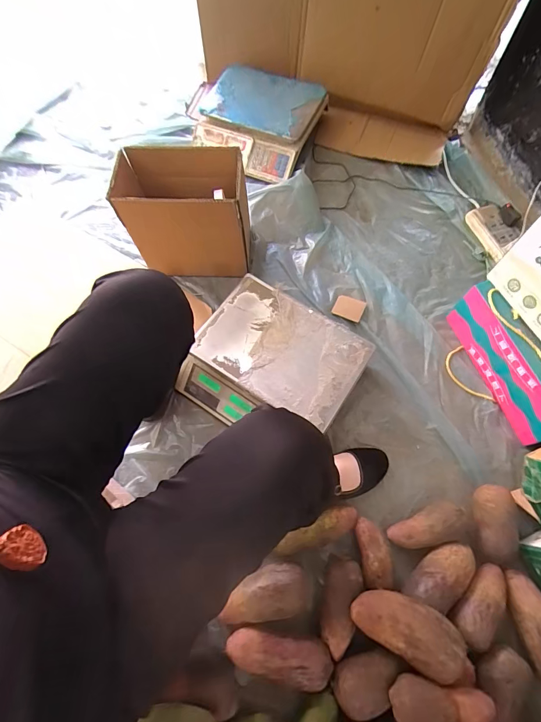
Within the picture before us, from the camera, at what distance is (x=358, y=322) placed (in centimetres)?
87.4

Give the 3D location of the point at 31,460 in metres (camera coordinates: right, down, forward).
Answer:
(-0.271, 0.112, 0.402)

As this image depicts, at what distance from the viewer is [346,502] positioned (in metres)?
0.718

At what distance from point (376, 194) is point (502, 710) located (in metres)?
1.148

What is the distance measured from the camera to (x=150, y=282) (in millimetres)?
444

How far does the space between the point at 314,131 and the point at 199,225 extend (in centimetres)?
59.5

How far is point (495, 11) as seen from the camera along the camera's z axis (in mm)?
823

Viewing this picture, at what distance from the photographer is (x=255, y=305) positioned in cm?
78.8

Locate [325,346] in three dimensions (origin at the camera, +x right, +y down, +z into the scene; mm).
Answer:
(116, -30, 749)

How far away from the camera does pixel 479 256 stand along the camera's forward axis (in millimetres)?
956

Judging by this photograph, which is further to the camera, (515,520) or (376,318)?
(376,318)

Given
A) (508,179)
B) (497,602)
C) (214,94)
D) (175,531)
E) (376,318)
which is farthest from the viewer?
(214,94)

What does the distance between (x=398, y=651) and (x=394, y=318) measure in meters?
0.663

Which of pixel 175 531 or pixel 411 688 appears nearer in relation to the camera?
pixel 175 531

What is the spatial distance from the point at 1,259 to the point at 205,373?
2.412ft

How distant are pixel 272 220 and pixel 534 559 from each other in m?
0.948

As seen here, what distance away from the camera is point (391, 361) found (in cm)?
84.5

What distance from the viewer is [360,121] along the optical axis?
1114 millimetres

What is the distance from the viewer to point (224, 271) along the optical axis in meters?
0.917

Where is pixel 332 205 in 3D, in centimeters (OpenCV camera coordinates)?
(18.3, -45.9, 105.2)

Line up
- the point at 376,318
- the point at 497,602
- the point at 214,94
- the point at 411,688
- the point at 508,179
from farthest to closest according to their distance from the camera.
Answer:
the point at 214,94, the point at 508,179, the point at 376,318, the point at 497,602, the point at 411,688

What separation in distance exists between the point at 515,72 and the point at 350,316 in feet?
2.620
